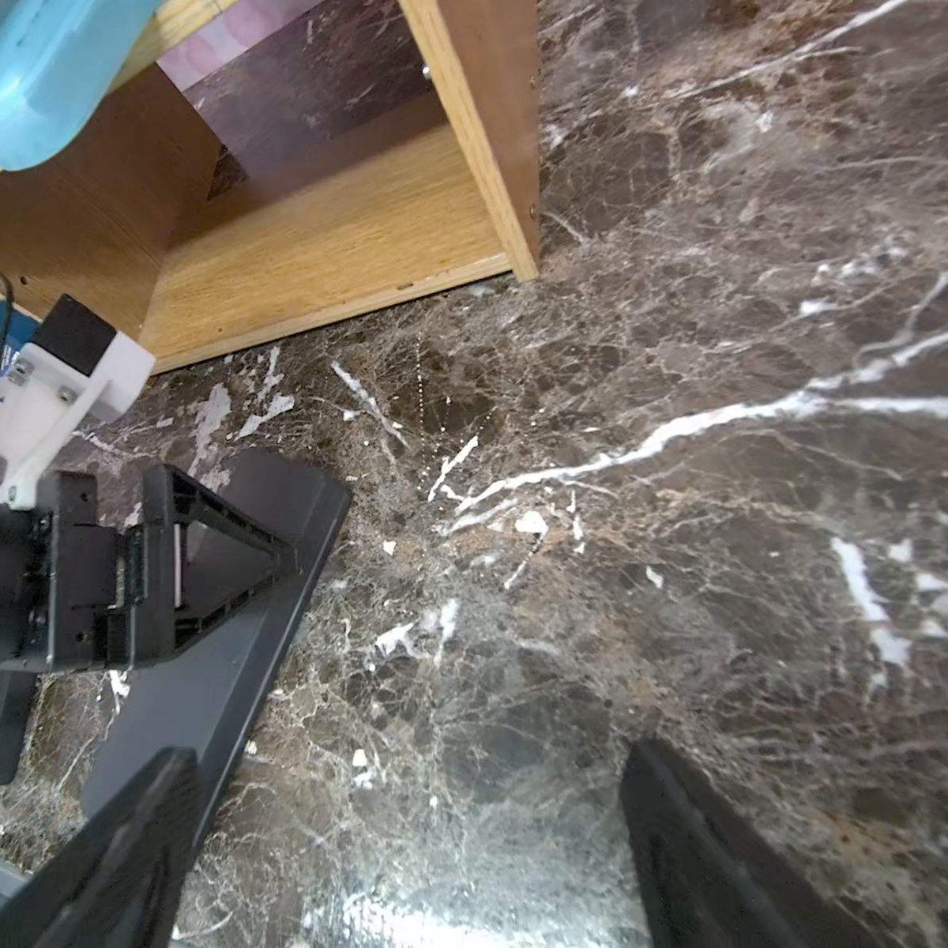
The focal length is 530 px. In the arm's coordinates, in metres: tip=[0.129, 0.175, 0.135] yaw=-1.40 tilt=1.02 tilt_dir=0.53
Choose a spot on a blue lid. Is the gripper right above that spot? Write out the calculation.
Blue lid: at (61, 44)
Where the gripper would land: (574, 769)
Error right in the picture ≈ -0.086 m
Error up in the picture ≈ 0.188 m
Picture right, in the arm's axes = (cos(yaw), sin(yaw)) = (cos(-1.40), sin(-1.40)) = (0.170, -0.985)
Picture up, in the arm's axes = (-sin(yaw), cos(yaw)) = (0.985, 0.170)
Move = error right · picture right + error up · picture up = -0.086 · (0.170, -0.985) + 0.188 · (0.985, 0.170) = (0.171, 0.117) m
Target = tip + move = (0.129, 0.175) + (0.171, 0.117) = (0.300, 0.292) m
Distance to move = √(0.171² + 0.117²) = 0.207 m
Lined up (within 0.02 m)? 0.207 ≥ 0.02, so no
